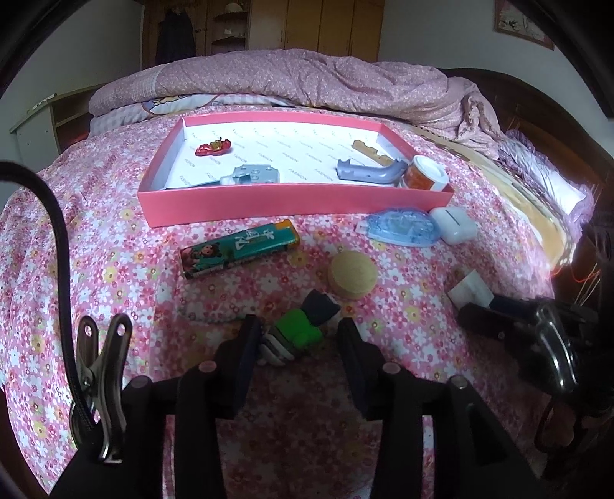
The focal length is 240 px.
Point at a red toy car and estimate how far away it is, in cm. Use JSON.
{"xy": [213, 147], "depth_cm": 21.0}
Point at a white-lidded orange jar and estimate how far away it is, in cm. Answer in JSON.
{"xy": [424, 174], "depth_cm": 17.6}
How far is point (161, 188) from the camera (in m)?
0.176
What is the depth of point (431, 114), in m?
0.623
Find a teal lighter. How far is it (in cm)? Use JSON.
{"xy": [240, 247], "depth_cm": 14.2}
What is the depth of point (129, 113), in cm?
50.1
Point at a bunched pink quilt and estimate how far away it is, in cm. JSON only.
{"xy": [326, 80], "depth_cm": 59.5}
